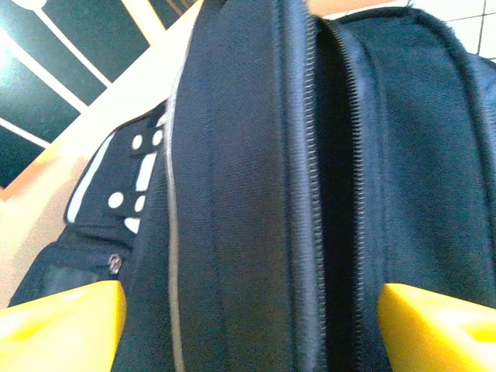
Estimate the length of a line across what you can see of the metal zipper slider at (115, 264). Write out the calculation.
Real size ~ 1.7 cm
Edges: (115, 253), (115, 273)
Size in pixels = 273 - 253 = 20 px
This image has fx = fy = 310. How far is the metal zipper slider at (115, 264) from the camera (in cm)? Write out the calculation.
Distance = focal length * real size / size in pixels = 310 * 1.7 / 20 = 26.4 cm
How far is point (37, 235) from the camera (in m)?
0.394
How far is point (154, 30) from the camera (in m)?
0.507
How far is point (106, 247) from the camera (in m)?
0.268
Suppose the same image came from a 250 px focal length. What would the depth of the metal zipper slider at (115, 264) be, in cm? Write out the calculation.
Distance = focal length * real size / size in pixels = 250 * 1.7 / 20 = 21.2 cm
